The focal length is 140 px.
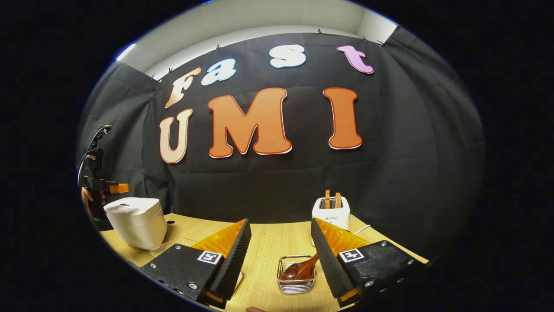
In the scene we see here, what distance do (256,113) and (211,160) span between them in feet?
1.011

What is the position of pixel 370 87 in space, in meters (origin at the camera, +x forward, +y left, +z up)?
(0.513, -0.481, 0.431)

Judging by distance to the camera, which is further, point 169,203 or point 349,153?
point 169,203

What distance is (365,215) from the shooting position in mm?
565

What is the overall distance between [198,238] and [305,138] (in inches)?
27.35

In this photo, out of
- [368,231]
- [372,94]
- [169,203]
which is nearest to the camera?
[368,231]

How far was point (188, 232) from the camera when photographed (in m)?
0.483

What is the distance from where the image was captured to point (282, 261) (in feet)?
1.076

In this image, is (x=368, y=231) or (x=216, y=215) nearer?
(x=368, y=231)

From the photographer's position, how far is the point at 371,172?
561 mm

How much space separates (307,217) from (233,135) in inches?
21.57

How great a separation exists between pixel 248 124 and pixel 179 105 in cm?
46.8

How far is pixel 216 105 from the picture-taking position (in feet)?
1.792

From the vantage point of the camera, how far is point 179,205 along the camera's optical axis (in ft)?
2.071

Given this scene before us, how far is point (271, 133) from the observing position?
0.557m

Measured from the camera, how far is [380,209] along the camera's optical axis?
0.508 metres

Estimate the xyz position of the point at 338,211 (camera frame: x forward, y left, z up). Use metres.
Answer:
(0.370, -0.184, -0.180)
